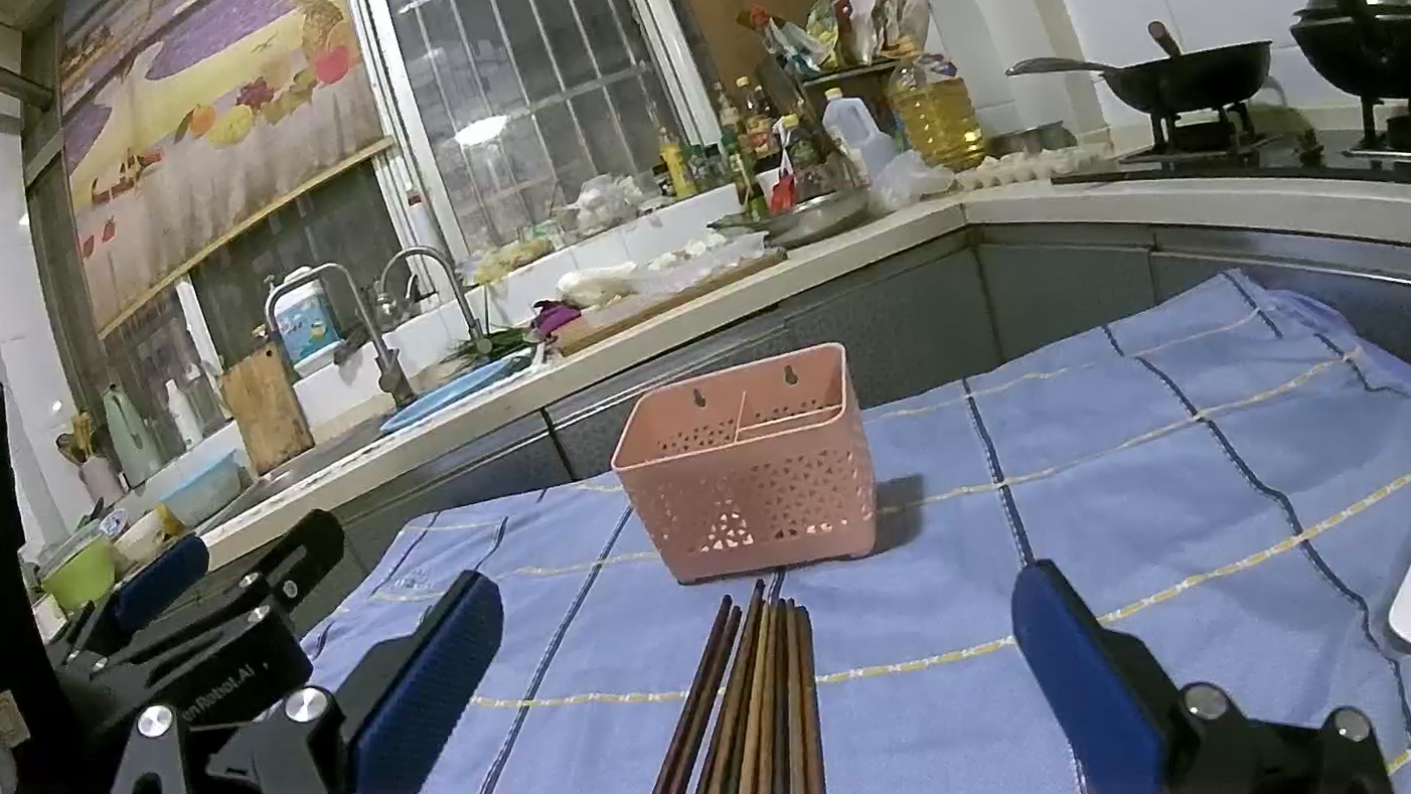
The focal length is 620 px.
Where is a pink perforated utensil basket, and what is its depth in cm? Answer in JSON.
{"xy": [747, 469], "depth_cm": 38.9}
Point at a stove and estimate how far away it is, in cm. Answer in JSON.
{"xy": [1255, 151], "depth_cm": 56.1}
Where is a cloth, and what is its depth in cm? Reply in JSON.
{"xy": [1228, 469], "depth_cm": 31.7}
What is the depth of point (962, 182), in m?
1.07
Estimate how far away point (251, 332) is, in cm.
115.5
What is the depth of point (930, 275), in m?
0.98
